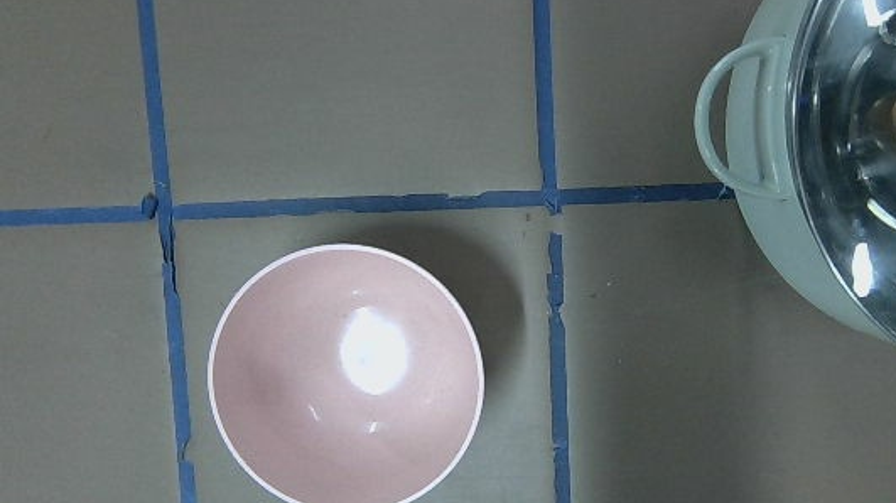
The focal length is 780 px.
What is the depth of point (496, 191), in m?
0.474
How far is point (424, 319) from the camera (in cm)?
46.9
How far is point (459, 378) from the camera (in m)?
0.453
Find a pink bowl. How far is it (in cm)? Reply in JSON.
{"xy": [346, 373], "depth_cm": 47.9}
